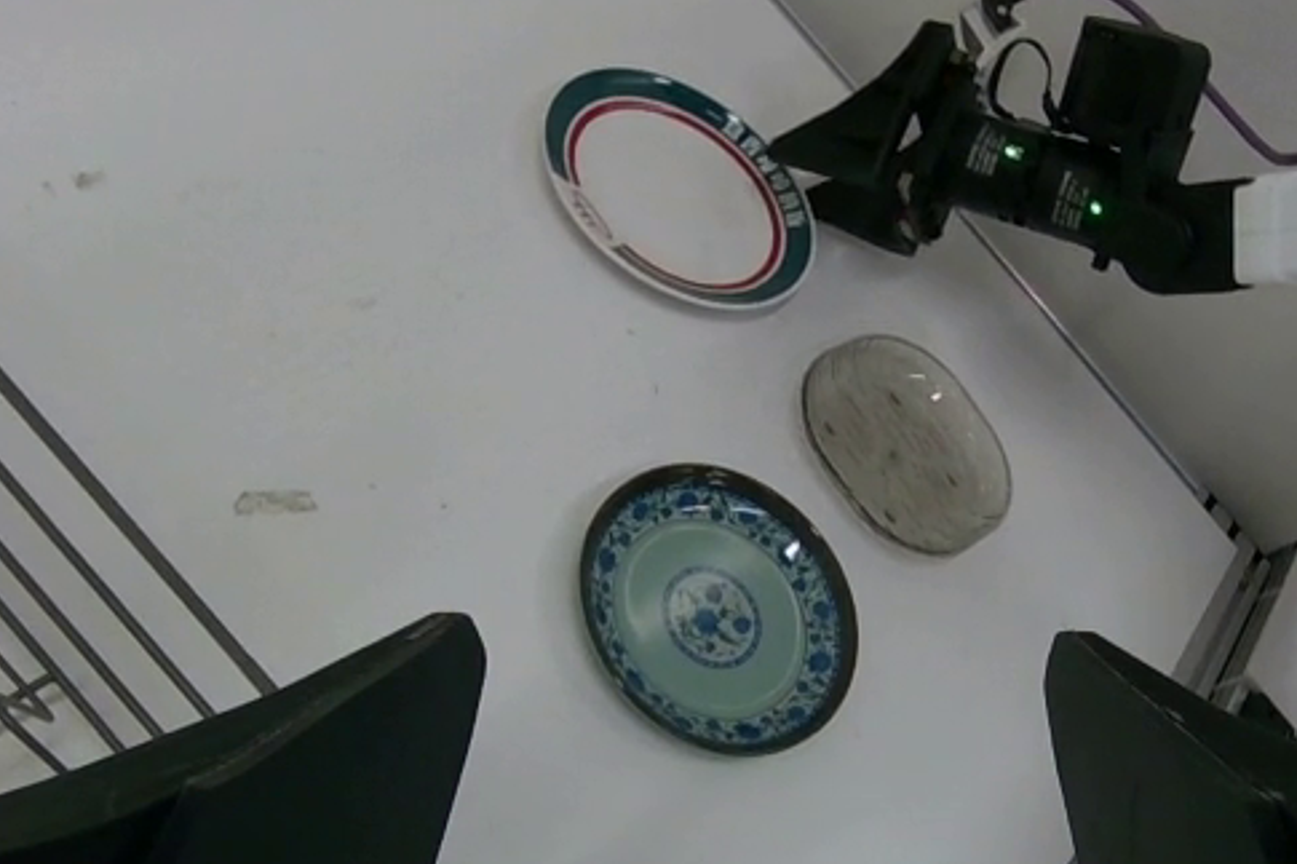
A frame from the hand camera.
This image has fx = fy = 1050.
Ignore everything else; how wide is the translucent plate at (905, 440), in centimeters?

14.8 centimeters

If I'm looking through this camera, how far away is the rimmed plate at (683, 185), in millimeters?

649 millimeters

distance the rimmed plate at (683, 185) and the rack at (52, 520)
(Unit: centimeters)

39.4 centimeters

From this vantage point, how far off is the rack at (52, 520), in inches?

15.1 inches

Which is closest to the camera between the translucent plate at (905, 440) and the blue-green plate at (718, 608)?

the blue-green plate

